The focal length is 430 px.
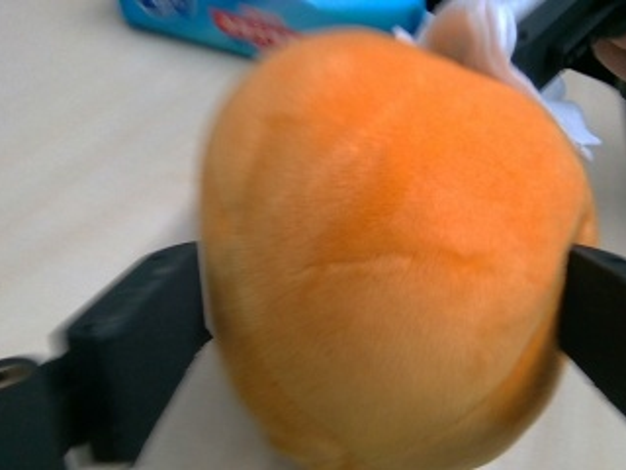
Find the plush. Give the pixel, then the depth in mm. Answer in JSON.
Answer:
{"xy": [386, 255], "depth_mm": 74}

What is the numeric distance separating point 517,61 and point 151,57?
0.762 ft

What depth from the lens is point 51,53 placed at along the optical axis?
0.257 m

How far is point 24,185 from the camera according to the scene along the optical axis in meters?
0.193

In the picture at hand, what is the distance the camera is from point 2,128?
0.696 feet

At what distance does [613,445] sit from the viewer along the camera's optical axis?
0.516 ft

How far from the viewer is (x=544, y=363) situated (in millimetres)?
85

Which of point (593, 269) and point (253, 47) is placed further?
point (253, 47)

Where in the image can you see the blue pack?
[267,18]

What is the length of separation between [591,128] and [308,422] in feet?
1.143

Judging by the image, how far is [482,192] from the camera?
0.079 m

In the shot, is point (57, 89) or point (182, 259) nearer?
point (182, 259)

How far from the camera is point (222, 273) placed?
83 millimetres

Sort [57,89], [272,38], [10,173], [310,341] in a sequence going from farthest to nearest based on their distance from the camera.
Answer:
[272,38] > [57,89] > [10,173] > [310,341]

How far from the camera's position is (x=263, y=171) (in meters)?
0.084

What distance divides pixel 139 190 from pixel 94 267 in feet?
0.145

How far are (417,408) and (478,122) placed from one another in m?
0.058

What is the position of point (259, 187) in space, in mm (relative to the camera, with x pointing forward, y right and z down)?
(83, -10, -9)

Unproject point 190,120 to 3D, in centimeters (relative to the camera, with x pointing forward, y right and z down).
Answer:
(24.0, -6.7, -6.4)
